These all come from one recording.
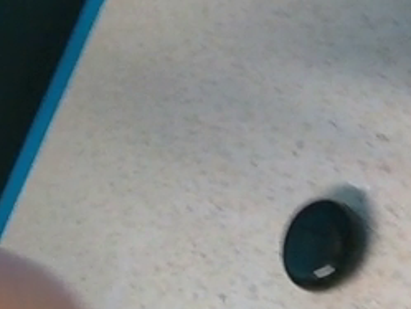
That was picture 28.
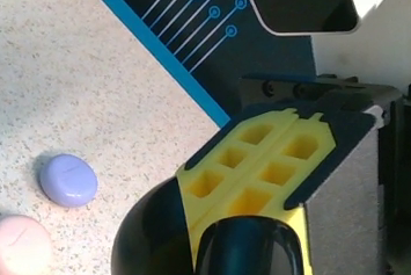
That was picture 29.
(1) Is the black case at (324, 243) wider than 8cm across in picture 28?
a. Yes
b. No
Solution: b. No
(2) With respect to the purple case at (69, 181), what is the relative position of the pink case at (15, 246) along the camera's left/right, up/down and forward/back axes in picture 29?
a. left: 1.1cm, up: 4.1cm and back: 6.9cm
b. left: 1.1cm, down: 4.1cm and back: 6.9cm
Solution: b. left: 1.1cm, down: 4.1cm and back: 6.9cm
